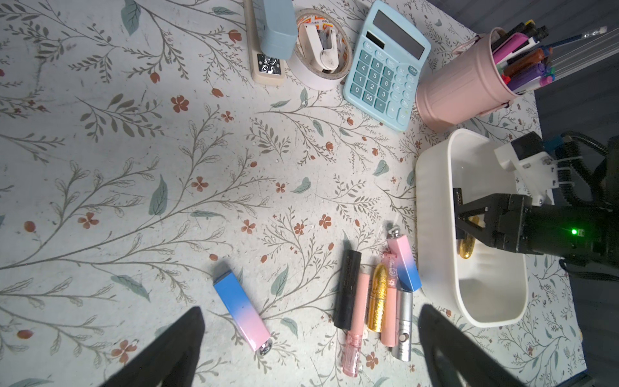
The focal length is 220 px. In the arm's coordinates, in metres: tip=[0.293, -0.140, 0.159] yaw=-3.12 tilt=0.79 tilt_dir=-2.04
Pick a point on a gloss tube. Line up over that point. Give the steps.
Gloss tube: pixel (248, 320)
Spot straight below the gripper: (249, 275)
Error right in the image ≈ -0.002 m
Error up in the image ≈ -0.034 m
Image right, in the arm's axes = (cos(yaw), sin(yaw)) = (cos(-3.12), sin(-3.12)) = (-1.000, -0.022)
Image up, in the arm's axes = (-sin(yaw), cos(yaw)) = (0.022, -1.000)
Move = error right · image right + error up · image up = -0.002 · (-1.000, -0.022) + (-0.034) · (0.022, -1.000) = (0.001, 0.034) m
Target = tip + move = (0.293, -0.140) + (0.001, 0.034) = (0.294, -0.106) m
Distance to move = √(0.001² + 0.034²) = 0.034 m
Lined up already (within 0.02 m)? 0.034 ≥ 0.02, so no
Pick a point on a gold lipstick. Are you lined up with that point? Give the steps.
Gold lipstick: pixel (379, 282)
Spot straight below the gripper: (249, 275)
Error right in the image ≈ 0.157 m
Error up in the image ≈ -0.015 m
Image right, in the arm's axes = (cos(yaw), sin(yaw)) = (cos(-3.12), sin(-3.12)) = (-1.000, -0.022)
Image up, in the arm's axes = (-sin(yaw), cos(yaw)) = (0.022, -1.000)
Move = error right · image right + error up · image up = 0.157 · (-1.000, -0.022) + (-0.015) · (0.022, -1.000) = (-0.157, 0.012) m
Target = tip + move = (0.293, -0.140) + (-0.157, 0.012) = (0.136, -0.128) m
Distance to move = √((-0.157)² + 0.012²) = 0.157 m
Lined up (within 0.02 m)? 0.157 ≥ 0.02, so no
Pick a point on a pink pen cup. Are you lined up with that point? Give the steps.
Pink pen cup: pixel (465, 90)
Spot straight below the gripper: (249, 275)
Error right in the image ≈ 0.275 m
Error up in the image ≈ 0.227 m
Image right, in the arm's axes = (cos(yaw), sin(yaw)) = (cos(-3.12), sin(-3.12)) = (-1.000, -0.022)
Image up, in the arm's axes = (-sin(yaw), cos(yaw)) = (0.022, -1.000)
Move = error right · image right + error up · image up = 0.275 · (-1.000, -0.022) + 0.227 · (0.022, -1.000) = (-0.270, -0.233) m
Target = tip + move = (0.293, -0.140) + (-0.270, -0.233) = (0.023, -0.373) m
Distance to move = √((-0.270)² + (-0.233)²) = 0.357 m
Lined up (within 0.02 m)? 0.357 ≥ 0.02, so no
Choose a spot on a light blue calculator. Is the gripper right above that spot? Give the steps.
Light blue calculator: pixel (392, 50)
Spot straight below the gripper: (249, 275)
Error right in the image ≈ 0.191 m
Error up in the image ≈ 0.297 m
Image right, in the arm's axes = (cos(yaw), sin(yaw)) = (cos(-3.12), sin(-3.12)) = (-1.000, -0.022)
Image up, in the arm's axes = (-sin(yaw), cos(yaw)) = (0.022, -1.000)
Move = error right · image right + error up · image up = 0.191 · (-1.000, -0.022) + 0.297 · (0.022, -1.000) = (-0.184, -0.301) m
Target = tip + move = (0.293, -0.140) + (-0.184, -0.301) = (0.109, -0.441) m
Distance to move = √((-0.184)² + (-0.301)²) = 0.353 m
Lined up (within 0.02 m)? 0.353 ≥ 0.02, so no
